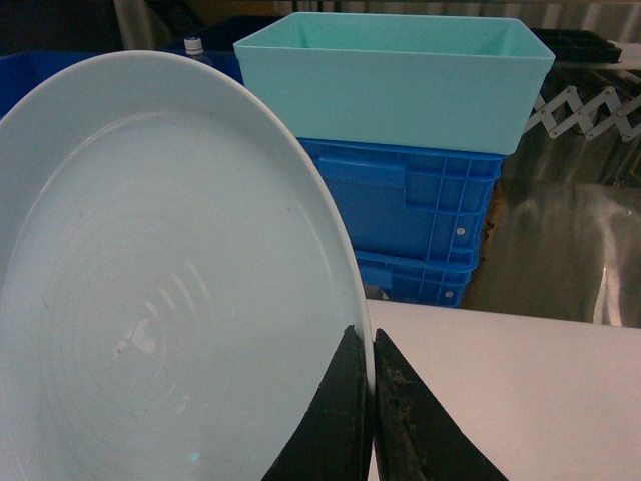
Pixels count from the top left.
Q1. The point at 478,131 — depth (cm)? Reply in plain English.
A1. Around 42.6 centimetres.

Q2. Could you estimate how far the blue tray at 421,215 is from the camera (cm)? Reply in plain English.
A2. Depth: 51.0 centimetres.

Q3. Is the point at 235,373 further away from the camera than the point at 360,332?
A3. Yes

